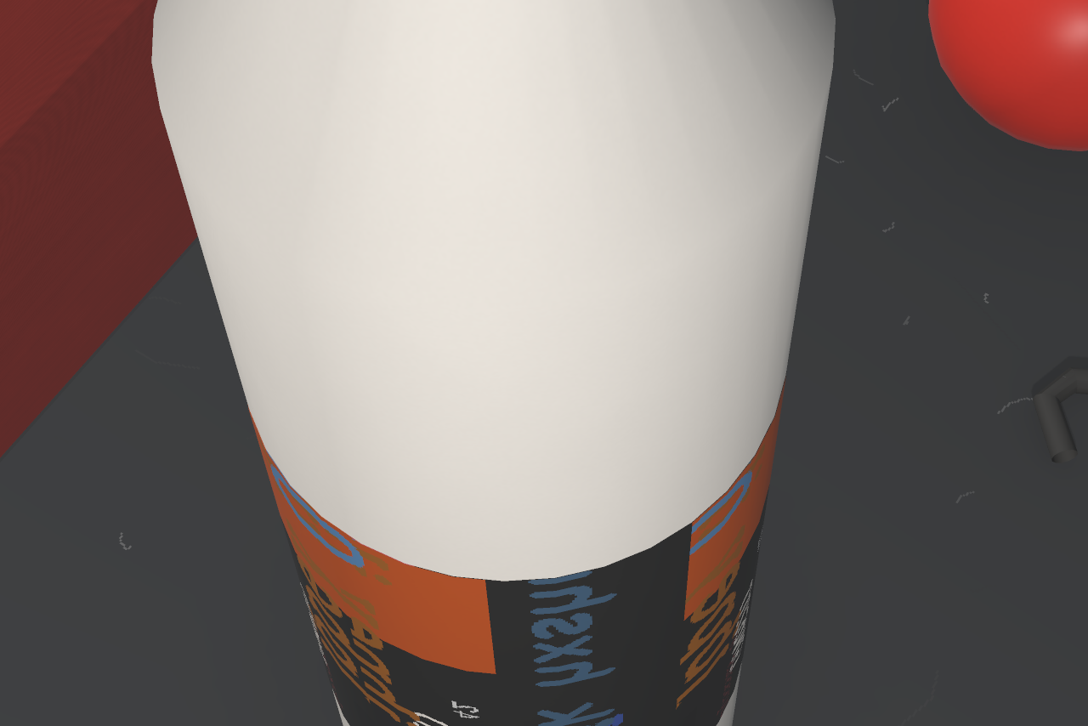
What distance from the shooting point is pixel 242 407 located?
0.51 meters

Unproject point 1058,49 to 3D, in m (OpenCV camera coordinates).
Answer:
(0.122, -0.074, 0.491)

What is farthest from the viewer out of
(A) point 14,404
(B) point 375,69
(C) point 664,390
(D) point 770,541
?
(A) point 14,404

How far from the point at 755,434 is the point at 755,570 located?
7.7cm

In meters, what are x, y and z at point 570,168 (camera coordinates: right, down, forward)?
(0.003, -0.022, 0.237)

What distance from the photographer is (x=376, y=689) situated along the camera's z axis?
1.228 feet

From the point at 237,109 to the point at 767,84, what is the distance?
6.3cm

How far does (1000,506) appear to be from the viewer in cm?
48.9

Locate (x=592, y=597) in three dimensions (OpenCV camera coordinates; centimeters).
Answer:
(0.7, 3.6, 32.1)

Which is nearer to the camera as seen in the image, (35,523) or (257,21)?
(257,21)

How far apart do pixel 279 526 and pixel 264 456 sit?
158 mm

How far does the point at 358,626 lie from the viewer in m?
0.35

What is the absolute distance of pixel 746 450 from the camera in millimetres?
316

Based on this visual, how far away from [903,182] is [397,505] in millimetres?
274

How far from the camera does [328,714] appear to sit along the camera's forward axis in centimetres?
46.6

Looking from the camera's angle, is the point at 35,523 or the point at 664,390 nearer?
the point at 664,390

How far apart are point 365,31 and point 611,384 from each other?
0.199 ft

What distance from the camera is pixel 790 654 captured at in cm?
47.1

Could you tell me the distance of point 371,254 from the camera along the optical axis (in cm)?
24.4

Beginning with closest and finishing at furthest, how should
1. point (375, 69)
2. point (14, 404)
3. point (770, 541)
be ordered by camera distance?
point (375, 69) → point (770, 541) → point (14, 404)

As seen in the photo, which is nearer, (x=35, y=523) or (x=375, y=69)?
(x=375, y=69)

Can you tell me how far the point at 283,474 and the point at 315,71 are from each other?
0.331 ft

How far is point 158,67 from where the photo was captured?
26.3 centimetres
